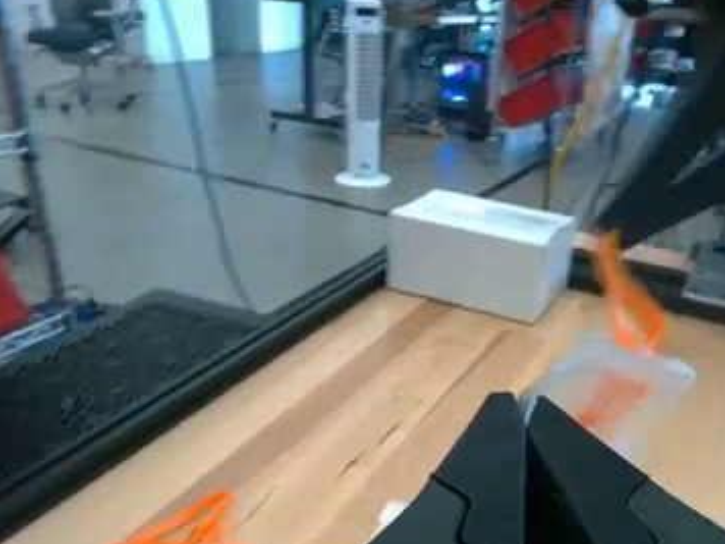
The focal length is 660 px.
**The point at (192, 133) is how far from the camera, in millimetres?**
Looks like 4720 millimetres.

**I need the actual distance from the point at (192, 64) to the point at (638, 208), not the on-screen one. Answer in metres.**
5.723 metres or so.

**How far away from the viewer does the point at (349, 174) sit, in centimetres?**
That's 380.1 centimetres.

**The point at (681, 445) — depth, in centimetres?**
43.4 centimetres, roughly.

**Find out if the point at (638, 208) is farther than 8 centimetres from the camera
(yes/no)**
Yes.

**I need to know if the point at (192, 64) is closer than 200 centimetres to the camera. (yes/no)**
No.

